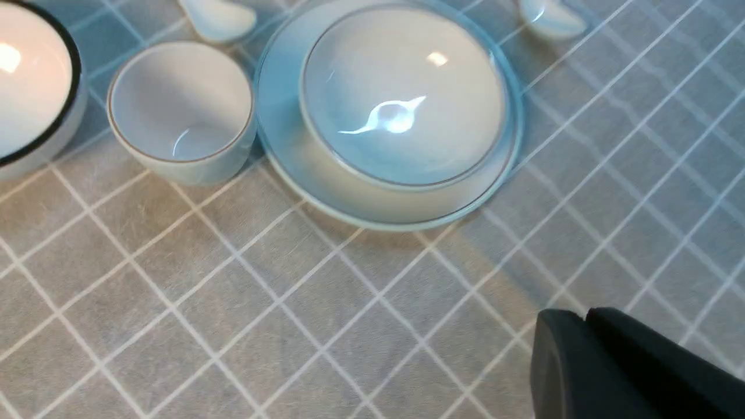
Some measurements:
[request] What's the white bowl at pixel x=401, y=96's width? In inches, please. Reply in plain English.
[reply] The white bowl at pixel x=401, y=96 measures 5.0 in across.
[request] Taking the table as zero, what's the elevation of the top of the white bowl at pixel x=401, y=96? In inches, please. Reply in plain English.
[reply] The top of the white bowl at pixel x=401, y=96 is 1.9 in above the table.
